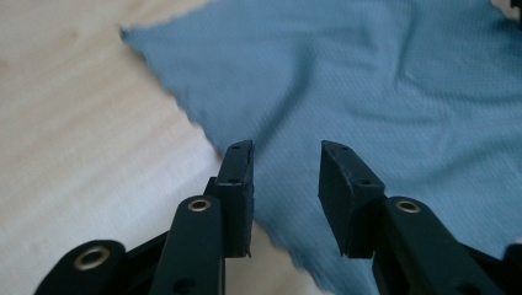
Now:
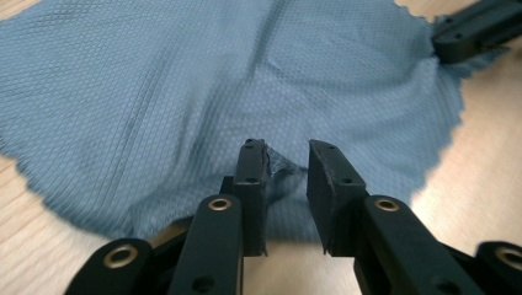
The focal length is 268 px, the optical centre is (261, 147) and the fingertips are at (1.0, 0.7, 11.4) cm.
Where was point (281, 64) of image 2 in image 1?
[417, 77]
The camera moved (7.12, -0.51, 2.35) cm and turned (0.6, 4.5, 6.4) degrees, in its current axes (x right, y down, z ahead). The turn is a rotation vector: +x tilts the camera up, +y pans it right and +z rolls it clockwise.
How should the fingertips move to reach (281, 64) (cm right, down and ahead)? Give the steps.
Same point in image 1: (417, 77)
Lens distortion: small
Corrected for the turn = (417, 77) rotated by (-0.6, -4.5, -6.4) degrees = (382, 68)
Shift in x = 382 - 281 = 101 px
Pixels from centre = 382 - 261 = 121 px
Depth = (focal length × move right - pixels from centre × move ahead) / shift = (268 × 7.12 - 121 × 2.35) / 101 = (1908.16 - 284.35) / 101 = 1623.81 / 101 = 16.1 cm
Right of the camera = (x - centre x) × depth / focal length = (281 - 261) × 16.1 / 268 = 1.2 cm
Down from the camera = (y - centre y) × depth / focal length = (64 - 147) × 16.1 / 268 = -5.0 cm
Offset = (right, down, depth) - fingertips = (1.2, -5.0, 16.1) - (1.0, 0.7, 11.4) = (0.2, -5.7, 4.7) cm
Between the fingers? no
